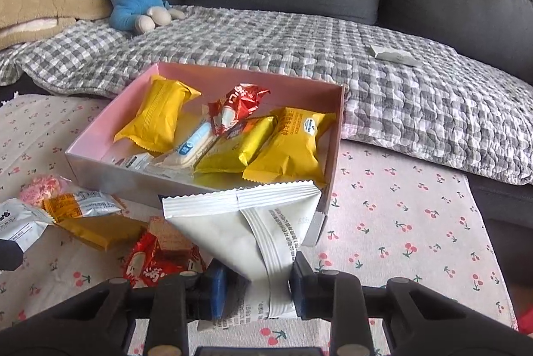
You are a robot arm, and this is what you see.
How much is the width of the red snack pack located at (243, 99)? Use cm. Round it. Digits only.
3
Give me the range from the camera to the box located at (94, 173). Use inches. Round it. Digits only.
11
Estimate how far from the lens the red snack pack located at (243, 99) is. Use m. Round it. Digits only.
0.32
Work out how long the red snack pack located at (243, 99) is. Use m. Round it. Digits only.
0.06
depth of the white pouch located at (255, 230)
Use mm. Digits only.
125
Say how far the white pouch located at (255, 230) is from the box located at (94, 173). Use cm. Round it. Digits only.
22
